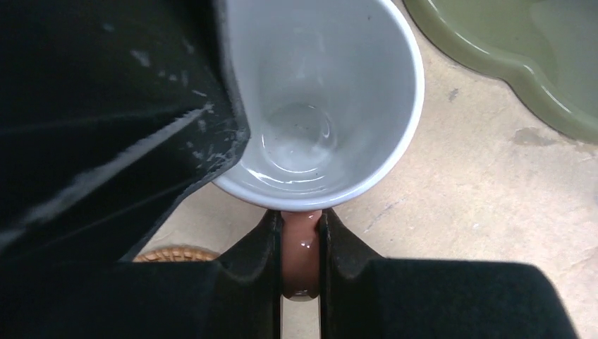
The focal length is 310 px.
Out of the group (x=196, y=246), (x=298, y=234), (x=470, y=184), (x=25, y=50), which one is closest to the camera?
(x=25, y=50)

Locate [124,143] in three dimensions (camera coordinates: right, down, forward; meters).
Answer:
(-0.029, -0.005, 0.048)

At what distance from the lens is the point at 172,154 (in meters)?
0.06

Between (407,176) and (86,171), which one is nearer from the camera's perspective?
(86,171)

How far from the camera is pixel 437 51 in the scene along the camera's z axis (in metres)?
0.21

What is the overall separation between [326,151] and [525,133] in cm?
15.1

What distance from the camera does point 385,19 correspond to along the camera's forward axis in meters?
0.10

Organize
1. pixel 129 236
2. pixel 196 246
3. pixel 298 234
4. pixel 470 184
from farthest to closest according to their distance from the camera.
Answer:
pixel 470 184 > pixel 196 246 > pixel 298 234 > pixel 129 236

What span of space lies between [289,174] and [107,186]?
0.13 m

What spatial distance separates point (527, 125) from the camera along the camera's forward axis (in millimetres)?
216

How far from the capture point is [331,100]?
0.15 m

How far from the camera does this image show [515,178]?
21.2 cm

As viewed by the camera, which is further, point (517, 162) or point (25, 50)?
point (517, 162)

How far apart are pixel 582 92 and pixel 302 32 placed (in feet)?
0.71

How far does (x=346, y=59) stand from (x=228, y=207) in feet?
0.37

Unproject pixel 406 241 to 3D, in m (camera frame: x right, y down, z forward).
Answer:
(0.067, 0.044, 0.201)

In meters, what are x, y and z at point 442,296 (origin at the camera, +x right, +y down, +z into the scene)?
(0.015, 0.013, 0.033)

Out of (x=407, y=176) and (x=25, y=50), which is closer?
(x=25, y=50)

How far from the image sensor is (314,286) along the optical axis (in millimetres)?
109

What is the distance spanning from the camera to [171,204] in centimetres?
6.9

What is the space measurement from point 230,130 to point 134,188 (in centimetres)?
2.8

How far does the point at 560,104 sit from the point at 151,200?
0.840 feet

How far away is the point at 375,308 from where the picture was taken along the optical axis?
3.5 centimetres
